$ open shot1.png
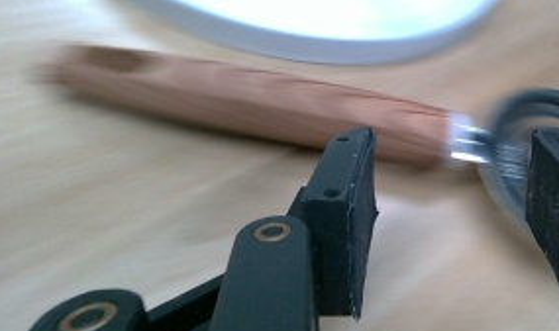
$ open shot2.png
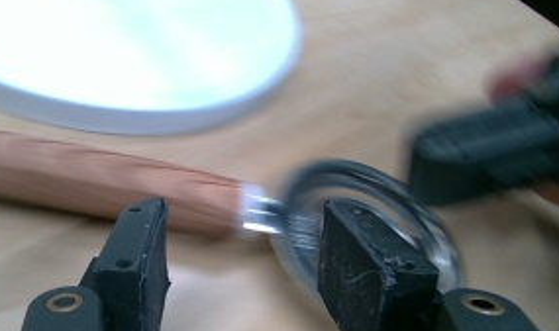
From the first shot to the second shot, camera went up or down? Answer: Up.
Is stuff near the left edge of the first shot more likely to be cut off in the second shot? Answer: Yes.
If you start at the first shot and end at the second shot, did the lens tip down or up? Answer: Up.
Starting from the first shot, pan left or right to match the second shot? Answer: Right.
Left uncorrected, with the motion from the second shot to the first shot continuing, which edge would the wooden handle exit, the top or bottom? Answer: Top.
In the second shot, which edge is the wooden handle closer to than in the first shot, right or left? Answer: Left.
